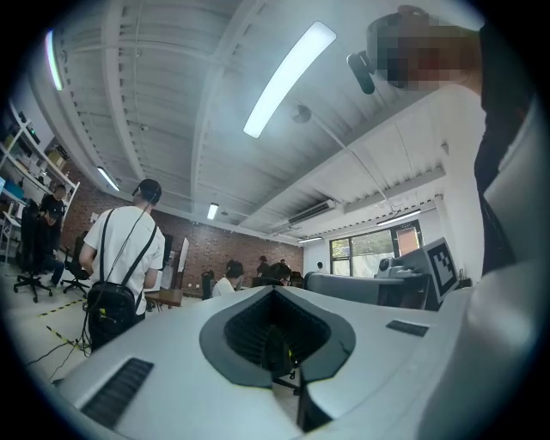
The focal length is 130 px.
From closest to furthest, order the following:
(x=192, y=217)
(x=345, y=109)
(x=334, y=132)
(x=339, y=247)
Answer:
(x=345, y=109) → (x=334, y=132) → (x=192, y=217) → (x=339, y=247)

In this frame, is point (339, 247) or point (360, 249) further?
point (339, 247)

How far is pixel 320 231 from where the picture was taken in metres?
5.477

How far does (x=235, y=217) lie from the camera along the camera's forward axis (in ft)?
14.402

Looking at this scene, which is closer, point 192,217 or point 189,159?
point 189,159

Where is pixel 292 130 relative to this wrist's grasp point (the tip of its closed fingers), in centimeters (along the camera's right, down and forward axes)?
(23.7, -123.2, 142.0)

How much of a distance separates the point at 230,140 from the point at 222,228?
3.447 meters

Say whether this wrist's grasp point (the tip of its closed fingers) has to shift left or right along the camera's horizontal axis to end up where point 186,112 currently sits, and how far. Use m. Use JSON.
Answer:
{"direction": "left", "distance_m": 1.189}

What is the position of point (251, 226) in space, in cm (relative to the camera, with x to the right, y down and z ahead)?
(-89.0, 31.9, 499.1)

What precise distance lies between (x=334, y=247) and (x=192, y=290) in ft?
18.607

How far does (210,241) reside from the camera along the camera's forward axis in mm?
4207

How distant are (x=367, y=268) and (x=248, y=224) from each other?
185.52 inches

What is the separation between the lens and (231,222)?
4684 millimetres

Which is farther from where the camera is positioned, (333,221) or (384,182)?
(333,221)

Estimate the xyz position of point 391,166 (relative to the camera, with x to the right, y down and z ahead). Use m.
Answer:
(2.113, -0.940, 1.774)

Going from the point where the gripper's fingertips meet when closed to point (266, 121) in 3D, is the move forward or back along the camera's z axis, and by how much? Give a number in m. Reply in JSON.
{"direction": "forward", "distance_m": 0.963}

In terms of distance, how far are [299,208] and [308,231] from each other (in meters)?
2.147

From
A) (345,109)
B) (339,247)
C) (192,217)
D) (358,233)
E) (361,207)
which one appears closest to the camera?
(345,109)

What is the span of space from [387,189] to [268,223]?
11.808ft

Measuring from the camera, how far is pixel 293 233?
17.925 ft

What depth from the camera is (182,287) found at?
3282 millimetres

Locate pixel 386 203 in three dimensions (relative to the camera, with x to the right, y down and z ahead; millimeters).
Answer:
(3000, -403, 2832)

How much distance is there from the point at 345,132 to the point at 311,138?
0.470 m

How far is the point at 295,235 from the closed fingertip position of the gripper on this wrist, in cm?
575.1

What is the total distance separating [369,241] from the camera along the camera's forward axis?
4188mm

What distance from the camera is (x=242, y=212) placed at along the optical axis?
13.354ft

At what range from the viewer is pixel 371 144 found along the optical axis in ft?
4.968
